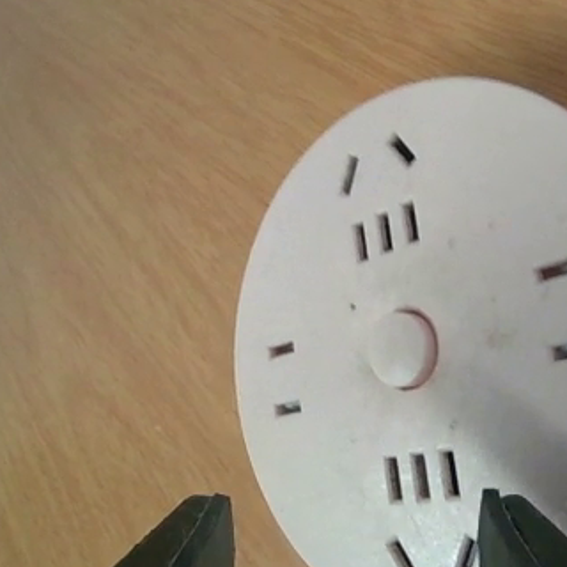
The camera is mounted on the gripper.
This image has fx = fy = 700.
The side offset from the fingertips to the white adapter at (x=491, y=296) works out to 0.022 meters right.
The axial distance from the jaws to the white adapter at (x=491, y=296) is 0.032 meters.
